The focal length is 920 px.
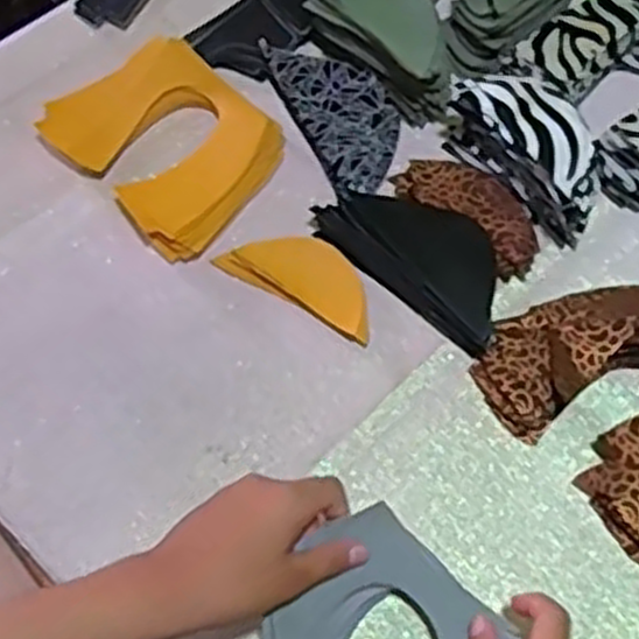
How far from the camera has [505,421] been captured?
0.610 meters

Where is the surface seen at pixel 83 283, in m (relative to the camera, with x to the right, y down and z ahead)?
(-0.167, -0.026, 0.680)

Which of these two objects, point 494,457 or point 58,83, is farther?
point 58,83

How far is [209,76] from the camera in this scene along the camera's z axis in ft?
2.346

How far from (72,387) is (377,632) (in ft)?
0.848

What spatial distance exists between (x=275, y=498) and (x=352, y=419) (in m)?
0.129

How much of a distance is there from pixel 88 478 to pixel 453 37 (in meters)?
0.441

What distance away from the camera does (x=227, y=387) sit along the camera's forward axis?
64.7 centimetres

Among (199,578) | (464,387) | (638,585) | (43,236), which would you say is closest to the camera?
(199,578)

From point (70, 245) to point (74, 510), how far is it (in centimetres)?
19.3

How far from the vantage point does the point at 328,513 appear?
546 mm

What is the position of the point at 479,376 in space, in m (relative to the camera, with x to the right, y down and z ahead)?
(0.108, 0.038, 0.617)

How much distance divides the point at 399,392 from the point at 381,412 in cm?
1.8

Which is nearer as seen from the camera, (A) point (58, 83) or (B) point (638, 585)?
(B) point (638, 585)

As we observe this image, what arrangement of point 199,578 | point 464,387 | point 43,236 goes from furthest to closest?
point 43,236 → point 464,387 → point 199,578

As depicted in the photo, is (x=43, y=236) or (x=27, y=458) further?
(x=43, y=236)

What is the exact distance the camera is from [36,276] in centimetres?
68.1

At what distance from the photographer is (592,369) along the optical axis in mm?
595

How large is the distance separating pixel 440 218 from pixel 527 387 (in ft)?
0.462

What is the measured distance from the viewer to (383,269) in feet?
2.104

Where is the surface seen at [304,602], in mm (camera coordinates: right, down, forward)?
(-7, 158, 534)

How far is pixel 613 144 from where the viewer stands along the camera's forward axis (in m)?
0.667

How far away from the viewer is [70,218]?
70.0cm
